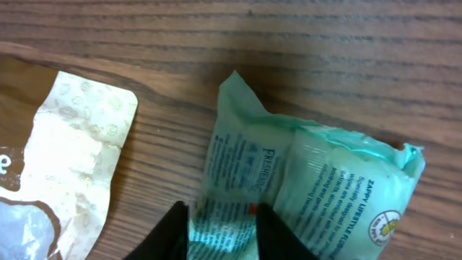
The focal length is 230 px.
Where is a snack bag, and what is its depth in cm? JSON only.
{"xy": [68, 114], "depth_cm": 11.4}
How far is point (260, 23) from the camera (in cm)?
9.8
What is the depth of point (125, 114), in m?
0.116
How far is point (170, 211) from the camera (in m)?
0.083
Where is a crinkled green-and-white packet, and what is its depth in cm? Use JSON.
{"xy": [334, 179], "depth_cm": 7.5}
